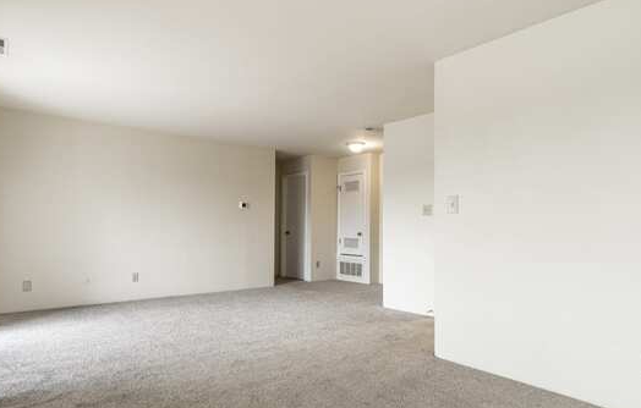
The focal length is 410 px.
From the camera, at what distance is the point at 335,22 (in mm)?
3063

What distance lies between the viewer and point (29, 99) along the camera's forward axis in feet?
15.7

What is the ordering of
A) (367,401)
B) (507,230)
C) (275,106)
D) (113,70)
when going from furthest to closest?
1. (275,106)
2. (113,70)
3. (507,230)
4. (367,401)

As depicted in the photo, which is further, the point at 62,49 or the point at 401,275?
the point at 401,275

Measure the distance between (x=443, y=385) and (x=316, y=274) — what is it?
18.0ft

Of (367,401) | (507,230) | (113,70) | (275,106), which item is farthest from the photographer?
(275,106)

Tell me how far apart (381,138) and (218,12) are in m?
4.40

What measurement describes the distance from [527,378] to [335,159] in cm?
636

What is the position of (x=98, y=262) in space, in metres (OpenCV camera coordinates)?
(-3.19, 0.84, 5.80)

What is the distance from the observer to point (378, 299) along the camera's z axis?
632 cm

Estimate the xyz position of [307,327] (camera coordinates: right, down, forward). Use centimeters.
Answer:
(-14, 138, 453)

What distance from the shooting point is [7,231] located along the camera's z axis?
5107mm

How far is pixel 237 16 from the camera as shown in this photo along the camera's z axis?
2966mm

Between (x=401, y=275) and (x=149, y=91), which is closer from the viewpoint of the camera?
(x=149, y=91)

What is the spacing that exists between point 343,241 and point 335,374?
17.6 ft

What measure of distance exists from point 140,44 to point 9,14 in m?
0.87

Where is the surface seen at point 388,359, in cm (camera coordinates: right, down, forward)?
(57, 133, 348)

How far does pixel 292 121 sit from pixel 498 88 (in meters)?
3.06

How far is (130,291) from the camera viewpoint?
239 inches

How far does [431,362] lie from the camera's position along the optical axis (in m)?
3.45

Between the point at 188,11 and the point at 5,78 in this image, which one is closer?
the point at 188,11

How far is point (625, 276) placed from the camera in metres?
2.60

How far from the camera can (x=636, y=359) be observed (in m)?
2.53
